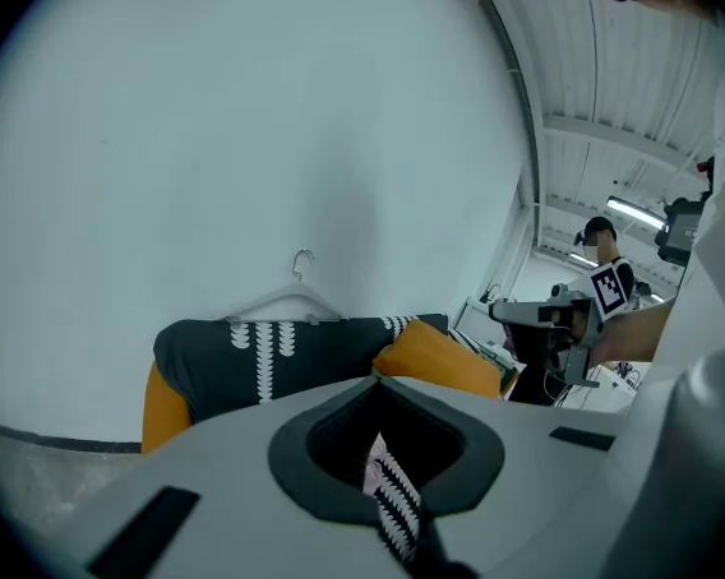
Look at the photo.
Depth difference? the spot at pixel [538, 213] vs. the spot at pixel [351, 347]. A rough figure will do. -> 1.95 meters.
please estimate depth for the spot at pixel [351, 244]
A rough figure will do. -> 0.63 meters.
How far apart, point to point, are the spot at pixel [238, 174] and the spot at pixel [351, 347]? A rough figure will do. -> 0.64 meters.
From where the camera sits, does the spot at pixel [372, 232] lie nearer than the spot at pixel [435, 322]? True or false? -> True.
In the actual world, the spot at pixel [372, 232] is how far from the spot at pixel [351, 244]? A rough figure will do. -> 0.09 meters.
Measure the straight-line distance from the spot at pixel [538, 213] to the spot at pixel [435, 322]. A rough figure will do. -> 3.55 meters.
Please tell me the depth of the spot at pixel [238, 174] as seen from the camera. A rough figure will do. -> 0.35 meters.
